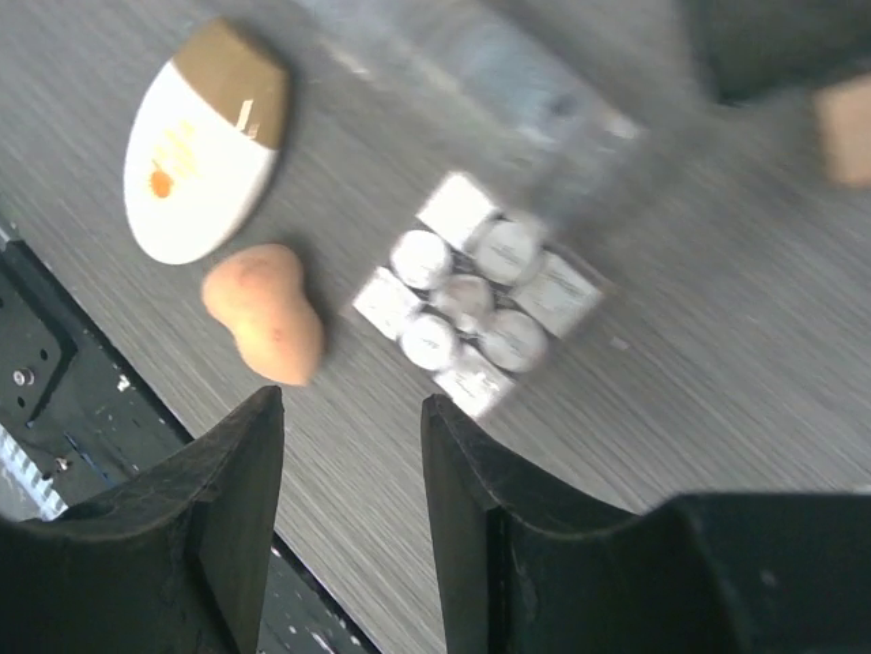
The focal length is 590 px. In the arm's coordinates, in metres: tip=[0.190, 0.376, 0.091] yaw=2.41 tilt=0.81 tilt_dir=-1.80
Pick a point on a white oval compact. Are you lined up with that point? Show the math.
White oval compact: pixel (206, 135)
Going straight down, the gripper lands at: (435, 354)
Gap right in the picture: about -0.084 m
Gap up in the picture: about 0.077 m
Picture right, in the arm's axes = (cos(yaw), sin(yaw)) = (cos(2.41), sin(2.41)) = (-0.744, 0.668)
Picture up, in the arm's axes = (-sin(yaw), cos(yaw)) = (-0.668, -0.744)
Move = gap right * picture right + gap up * picture up = -0.084 * (-0.744, 0.668) + 0.077 * (-0.668, -0.744) = (0.011, -0.113) m
Goal = tip + move = (0.190, 0.376) + (0.011, -0.113) = (0.201, 0.263) m
Distance to move = sqrt(0.011^2 + (-0.113)^2) = 0.114 m
Lined up (within 0.02 m)? 0.114 >= 0.02, so no
